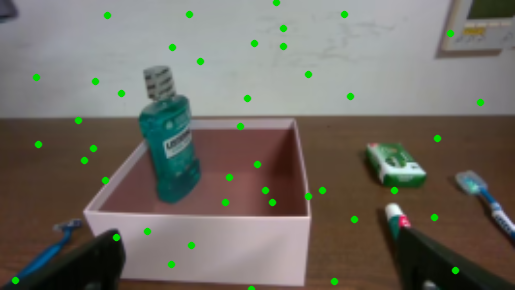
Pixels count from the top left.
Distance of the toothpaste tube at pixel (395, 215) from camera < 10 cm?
Nope.
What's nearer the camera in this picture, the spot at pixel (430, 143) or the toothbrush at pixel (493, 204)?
The toothbrush at pixel (493, 204).
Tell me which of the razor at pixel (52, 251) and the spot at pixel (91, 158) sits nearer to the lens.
The razor at pixel (52, 251).
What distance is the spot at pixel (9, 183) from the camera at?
42.2 cm.
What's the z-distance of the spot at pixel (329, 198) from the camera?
37.4 cm.
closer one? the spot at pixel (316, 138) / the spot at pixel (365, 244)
The spot at pixel (365, 244).
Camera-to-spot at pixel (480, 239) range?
30.5 cm.
